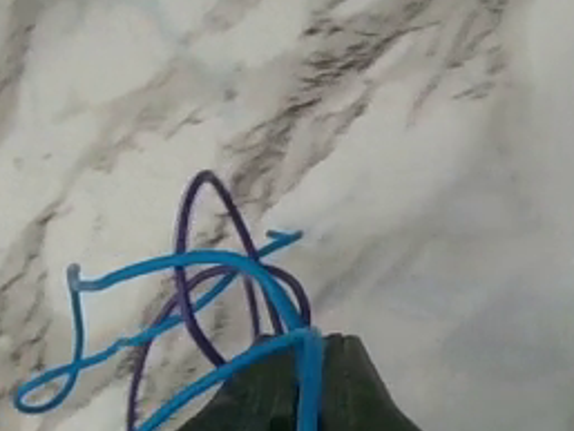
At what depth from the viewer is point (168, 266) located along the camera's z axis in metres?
0.227

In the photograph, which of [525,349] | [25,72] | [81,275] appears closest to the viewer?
[525,349]

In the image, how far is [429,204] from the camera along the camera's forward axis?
20.0cm

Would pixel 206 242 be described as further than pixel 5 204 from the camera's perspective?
No

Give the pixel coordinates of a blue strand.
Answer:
(170, 324)

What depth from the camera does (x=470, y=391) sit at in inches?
7.36

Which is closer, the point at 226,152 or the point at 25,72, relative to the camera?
the point at 226,152

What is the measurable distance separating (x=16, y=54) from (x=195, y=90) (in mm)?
66

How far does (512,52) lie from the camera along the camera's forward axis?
0.654 feet

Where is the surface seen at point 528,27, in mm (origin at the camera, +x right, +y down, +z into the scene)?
(55, -43, 199)

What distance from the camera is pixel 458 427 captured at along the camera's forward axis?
186 mm

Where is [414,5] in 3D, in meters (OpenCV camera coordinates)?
(0.031, -0.051, 0.213)

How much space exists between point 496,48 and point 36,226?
0.442ft

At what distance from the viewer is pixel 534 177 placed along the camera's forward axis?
19.1 cm

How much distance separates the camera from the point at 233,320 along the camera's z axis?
0.709 feet

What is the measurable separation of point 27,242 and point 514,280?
0.137 metres

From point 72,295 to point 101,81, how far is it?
61mm

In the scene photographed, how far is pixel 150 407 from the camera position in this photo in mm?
222
